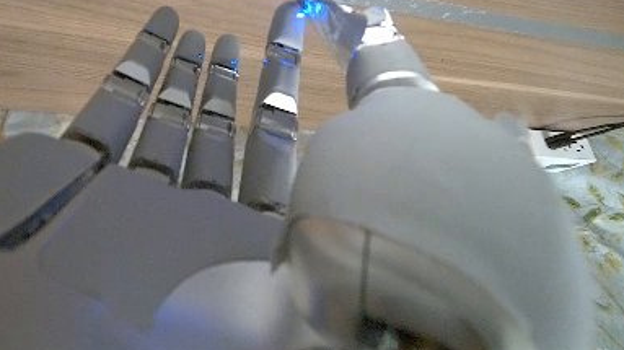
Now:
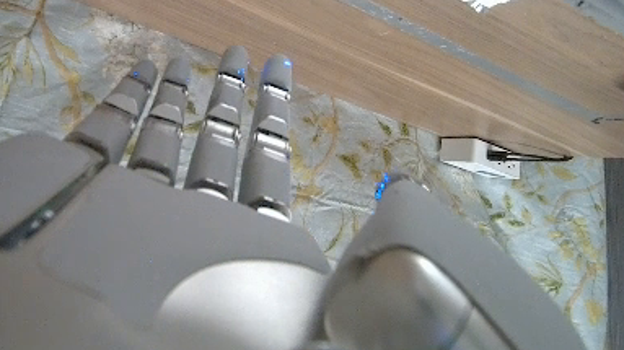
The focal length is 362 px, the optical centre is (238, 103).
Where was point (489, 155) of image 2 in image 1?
[549, 143]
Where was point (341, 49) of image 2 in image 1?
[334, 65]
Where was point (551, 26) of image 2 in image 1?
out of view
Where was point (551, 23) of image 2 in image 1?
out of view
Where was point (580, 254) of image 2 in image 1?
out of view
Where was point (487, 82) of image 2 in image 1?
[514, 45]
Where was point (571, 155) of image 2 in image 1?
out of view
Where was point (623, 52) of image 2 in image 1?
out of view
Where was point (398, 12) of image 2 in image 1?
out of view
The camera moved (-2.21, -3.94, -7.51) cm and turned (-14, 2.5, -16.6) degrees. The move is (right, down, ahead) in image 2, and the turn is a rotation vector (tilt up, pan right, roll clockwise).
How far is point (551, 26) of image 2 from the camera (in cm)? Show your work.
Match in image 1: out of view, so can't triangulate
Estimated depth: about 31.2 cm
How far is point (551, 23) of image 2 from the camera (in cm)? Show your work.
Match in image 1: out of view, so can't triangulate
Estimated depth: about 30.8 cm
